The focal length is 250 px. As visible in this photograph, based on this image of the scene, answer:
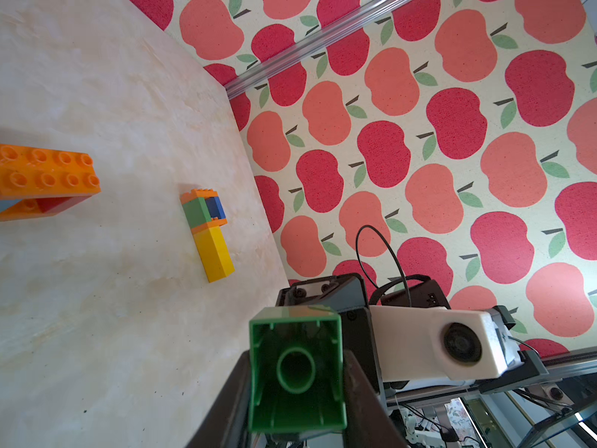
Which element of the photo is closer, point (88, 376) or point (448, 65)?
point (88, 376)

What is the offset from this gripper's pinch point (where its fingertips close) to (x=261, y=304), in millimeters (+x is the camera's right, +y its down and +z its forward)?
(-80, 115, 452)

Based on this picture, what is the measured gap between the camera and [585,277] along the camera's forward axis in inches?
25.41

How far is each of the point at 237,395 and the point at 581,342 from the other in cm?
97.8

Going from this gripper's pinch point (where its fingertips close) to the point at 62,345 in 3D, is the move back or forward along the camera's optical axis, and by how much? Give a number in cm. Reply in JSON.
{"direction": "forward", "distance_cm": 10.5}

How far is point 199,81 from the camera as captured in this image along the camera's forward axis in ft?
1.988

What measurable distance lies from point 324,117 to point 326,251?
39.3cm

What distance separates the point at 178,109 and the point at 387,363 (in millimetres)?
516

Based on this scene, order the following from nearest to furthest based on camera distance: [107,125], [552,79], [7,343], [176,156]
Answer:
[7,343]
[107,125]
[176,156]
[552,79]

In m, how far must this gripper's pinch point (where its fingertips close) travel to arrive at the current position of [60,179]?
0.210

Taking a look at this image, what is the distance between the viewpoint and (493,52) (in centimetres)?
66.5

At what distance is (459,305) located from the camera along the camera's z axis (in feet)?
2.350

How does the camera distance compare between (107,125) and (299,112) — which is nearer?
(107,125)

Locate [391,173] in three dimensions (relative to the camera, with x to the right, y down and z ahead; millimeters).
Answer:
(273, -142, 738)

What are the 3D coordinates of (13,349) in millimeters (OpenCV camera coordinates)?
(-199, 82, 174)

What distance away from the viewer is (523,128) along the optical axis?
65.7 cm

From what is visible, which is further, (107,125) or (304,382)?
(107,125)

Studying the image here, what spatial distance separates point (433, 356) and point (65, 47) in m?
0.462

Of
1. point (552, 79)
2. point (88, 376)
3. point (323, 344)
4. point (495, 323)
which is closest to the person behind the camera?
point (323, 344)

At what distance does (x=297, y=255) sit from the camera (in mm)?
815

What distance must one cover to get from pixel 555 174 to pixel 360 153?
0.491 meters

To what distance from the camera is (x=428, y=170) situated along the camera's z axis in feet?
2.346

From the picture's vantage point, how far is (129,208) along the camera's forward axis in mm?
302

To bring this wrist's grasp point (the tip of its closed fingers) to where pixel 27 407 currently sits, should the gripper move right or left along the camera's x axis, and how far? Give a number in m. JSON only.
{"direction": "left", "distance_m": 0.186}

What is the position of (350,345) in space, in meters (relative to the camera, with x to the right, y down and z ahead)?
(0.034, 0.073, 0.163)

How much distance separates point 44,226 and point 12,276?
0.151 ft

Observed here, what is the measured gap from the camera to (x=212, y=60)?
0.695m
